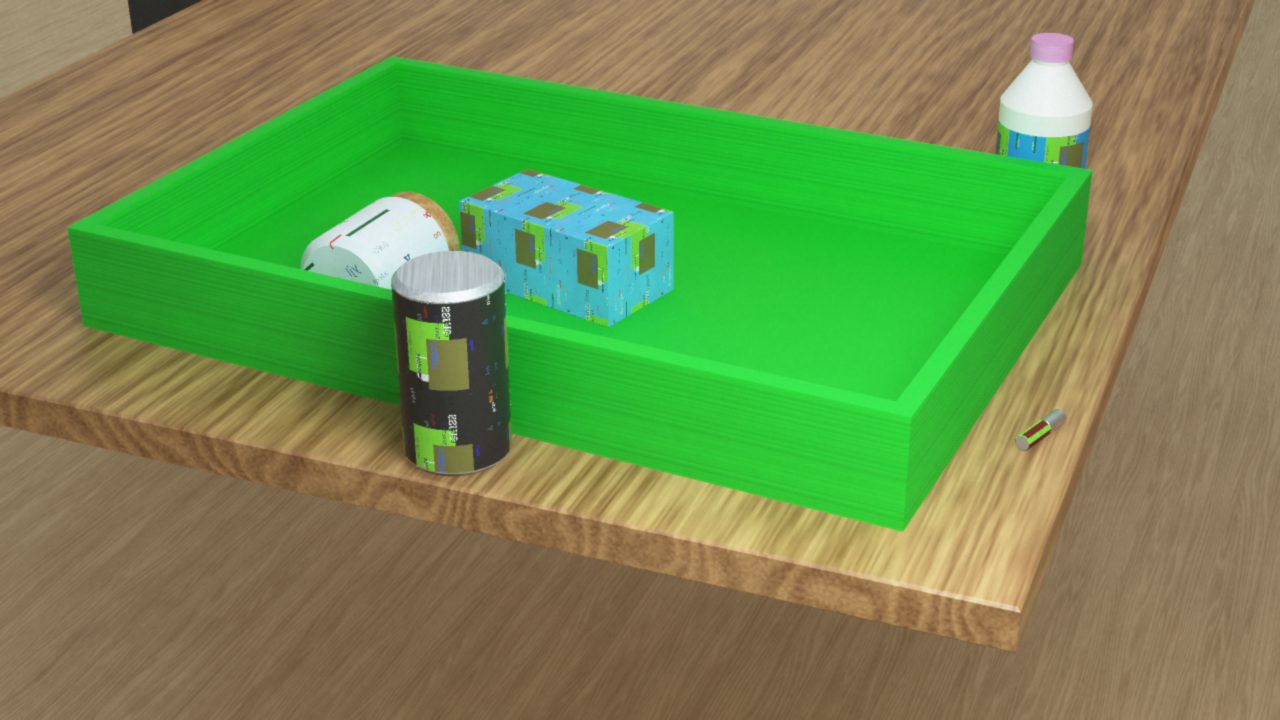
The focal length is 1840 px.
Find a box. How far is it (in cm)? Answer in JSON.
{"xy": [572, 245], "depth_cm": 125.8}
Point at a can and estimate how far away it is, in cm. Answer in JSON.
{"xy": [452, 362], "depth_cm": 106.1}
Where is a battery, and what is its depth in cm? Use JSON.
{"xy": [1040, 429], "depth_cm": 112.8}
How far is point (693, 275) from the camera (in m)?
1.34
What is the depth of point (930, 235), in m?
1.39
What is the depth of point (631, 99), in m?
1.46
